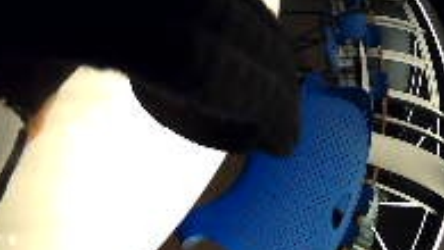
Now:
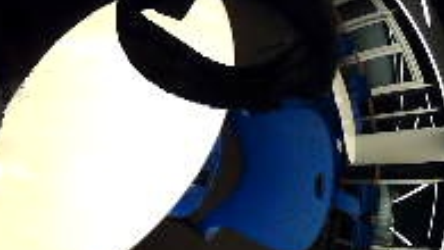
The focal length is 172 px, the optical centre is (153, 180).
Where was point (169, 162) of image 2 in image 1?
[86, 228]
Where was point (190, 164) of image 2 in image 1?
[152, 222]
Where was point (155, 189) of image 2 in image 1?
out of view
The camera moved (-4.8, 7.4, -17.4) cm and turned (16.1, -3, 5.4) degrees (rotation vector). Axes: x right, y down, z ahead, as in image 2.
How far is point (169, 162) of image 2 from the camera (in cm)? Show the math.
Match in image 1: (86, 228)
Lens distortion: small
Without the rotation = (86, 228) rotated by (-16.1, 3, -5.4) degrees = (96, 291)
Disparity in y = 291 - 162 = 129 px
Pixels from centre = 291 - 180 = 111 px
Depth = (focal length * move down - pixels from centre * move ahead) / disparity = (172 * 7.4 - 111 * (-17.4)) / 129 = (1272.8 - (-1931.4)) / 129 = 3204.2 / 129 = 24.8 cm
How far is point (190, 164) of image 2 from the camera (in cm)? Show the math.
Match in image 1: (152, 222)
Lens distortion: small
Without the rotation = (152, 222) rotated by (-16.1, 3, -5.4) degrees = (168, 278)
Disparity in y = 278 - 164 = 114 px
Pixels from centre = 278 - 180 = 98 px
Depth = (focal length * move down - pixels from centre * move ahead) / disparity = (172 * 7.4 - 98 * (-17.4)) / 114 = (1272.8 - (-1705.2)) / 114 = 2978 / 114 = 26.1 cm
